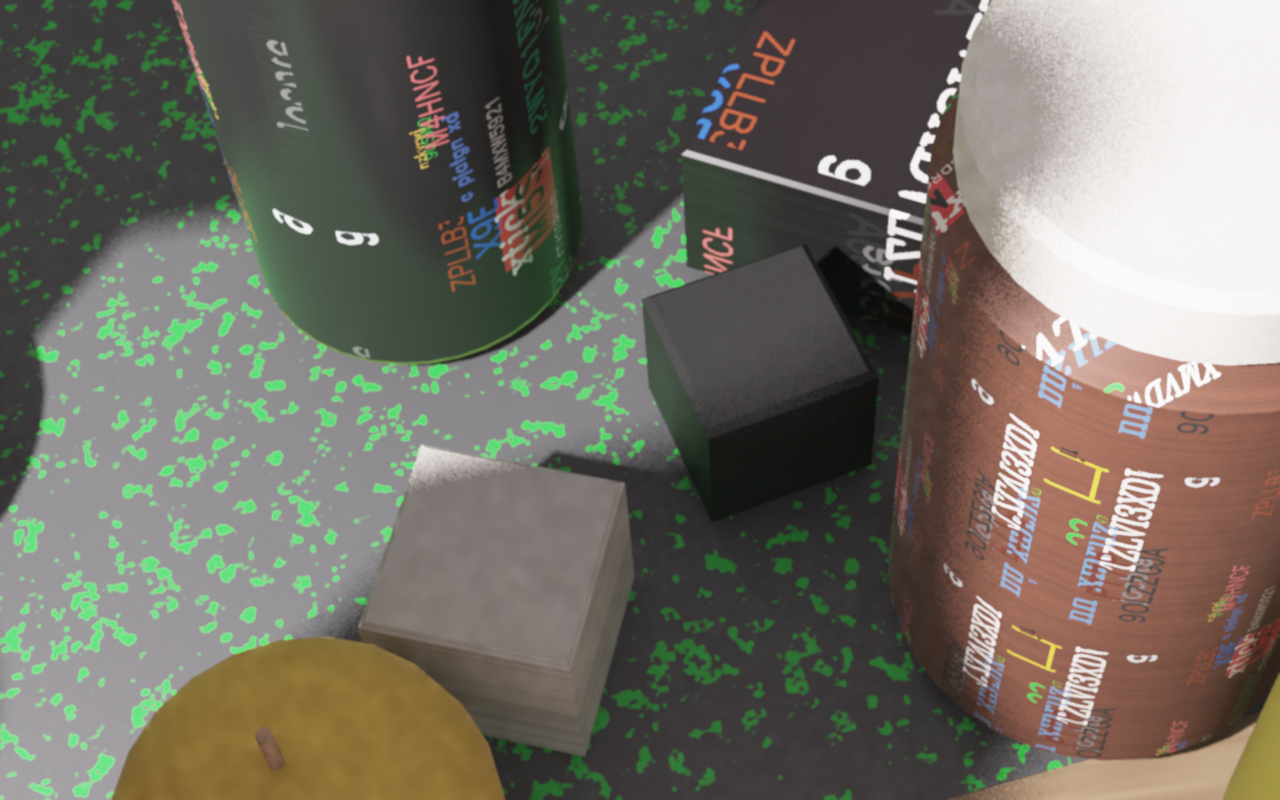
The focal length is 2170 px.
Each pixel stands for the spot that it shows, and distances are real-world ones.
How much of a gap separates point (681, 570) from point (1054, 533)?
0.337 ft

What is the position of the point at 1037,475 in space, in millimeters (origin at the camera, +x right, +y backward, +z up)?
(56, -305, -11)

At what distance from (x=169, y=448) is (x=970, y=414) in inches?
7.02

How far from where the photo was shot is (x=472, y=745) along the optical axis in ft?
1.11

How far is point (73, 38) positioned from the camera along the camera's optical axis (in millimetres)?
480

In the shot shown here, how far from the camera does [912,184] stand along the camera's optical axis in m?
0.40

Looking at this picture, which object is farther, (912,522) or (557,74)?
(557,74)

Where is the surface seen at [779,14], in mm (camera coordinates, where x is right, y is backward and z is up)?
(27, -425, 75)

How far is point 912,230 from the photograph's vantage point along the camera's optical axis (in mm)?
399

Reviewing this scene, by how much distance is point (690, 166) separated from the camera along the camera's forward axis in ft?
1.34

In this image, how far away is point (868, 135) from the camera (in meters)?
0.41

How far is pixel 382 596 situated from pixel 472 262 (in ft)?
0.24

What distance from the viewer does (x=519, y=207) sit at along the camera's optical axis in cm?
39.9

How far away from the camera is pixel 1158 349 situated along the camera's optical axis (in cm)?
27.4

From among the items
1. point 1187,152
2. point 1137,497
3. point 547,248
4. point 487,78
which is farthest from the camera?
point 547,248

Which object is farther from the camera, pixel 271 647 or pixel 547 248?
pixel 547 248

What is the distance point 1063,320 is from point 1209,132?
0.098 feet
